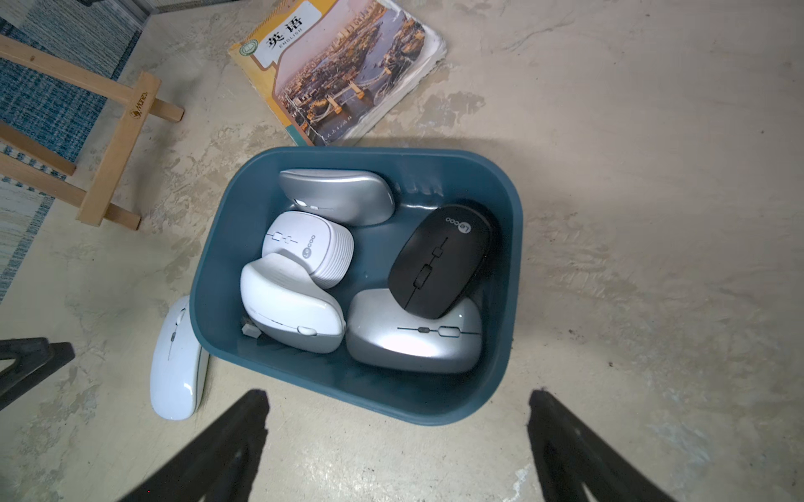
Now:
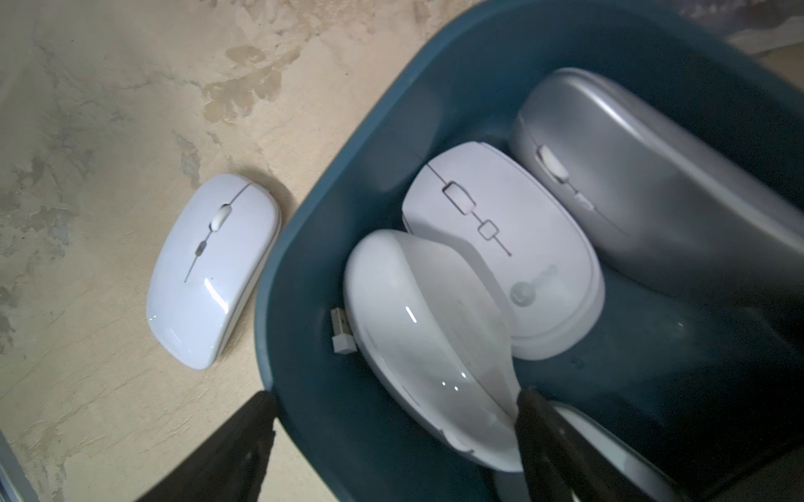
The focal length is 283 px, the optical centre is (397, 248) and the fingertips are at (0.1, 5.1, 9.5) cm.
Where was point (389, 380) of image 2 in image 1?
[269, 326]
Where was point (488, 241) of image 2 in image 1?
[288, 243]
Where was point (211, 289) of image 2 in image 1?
[183, 355]
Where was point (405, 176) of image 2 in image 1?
[260, 242]
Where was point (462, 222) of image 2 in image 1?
[279, 243]
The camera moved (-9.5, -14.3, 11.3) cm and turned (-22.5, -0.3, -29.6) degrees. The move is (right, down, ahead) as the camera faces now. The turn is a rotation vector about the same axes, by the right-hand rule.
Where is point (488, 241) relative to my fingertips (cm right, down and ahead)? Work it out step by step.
Match in image 1: (288, 243)
Lens distortion: small
Corrected for the turn = (288, 243) rotated by (22.5, 0.3, 29.6) degrees = (325, 67)
Parallax in y = 67 - 241 = -174 px
Pixels from centre = 67 - 248 = -181 px
Depth = (focal length * move down - pixels from centre * move ahead) / parallax = (283 * (-14.3) - (-181) * 11.3) / (-174) = (-4046.9 - (-2045.3)) / (-174) = -2001.6 / (-174) = 11.5 cm
Right of the camera = (x - centre x) * depth / focal length = (488 - 397) * 11.5 / 283 = 3.7 cm
Down from the camera = (y - centre y) * depth / focal length = (241 - 248) * 11.5 / 283 = -0.3 cm
Offset = (right, down, depth) - fingertips = (3.7, -0.3, 11.5) - (0.1, 5.1, 9.5) = (3.6, -5.4, 2.0) cm
Would the fingertips close on that exact spot? no
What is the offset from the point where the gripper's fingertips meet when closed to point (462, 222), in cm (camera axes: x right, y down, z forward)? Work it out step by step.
Match in image 1: (279, 243)
Lens distortion: small
Corrected for the turn = (279, 243) rotated by (22.5, 0.3, 29.6) degrees = (316, 62)
Parallax in y = 62 - 222 = -160 px
Pixels from centre = 62 - 248 = -186 px
Depth = (focal length * move down - pixels from centre * move ahead) / parallax = (283 * (-14.3) - (-186) * 11.3) / (-160) = (-4046.9 - (-2101.8)) / (-160) = -1945.1 / (-160) = 12.2 cm
Right of the camera = (x - centre x) * depth / focal length = (462 - 397) * 12.2 / 283 = 2.8 cm
Down from the camera = (y - centre y) * depth / focal length = (222 - 248) * 12.2 / 283 = -1.1 cm
Offset = (right, down, depth) - fingertips = (2.8, -1.1, 12.2) - (0.1, 5.1, 9.5) = (2.7, -6.2, 2.7) cm
Would the fingertips close on that exact spot? no
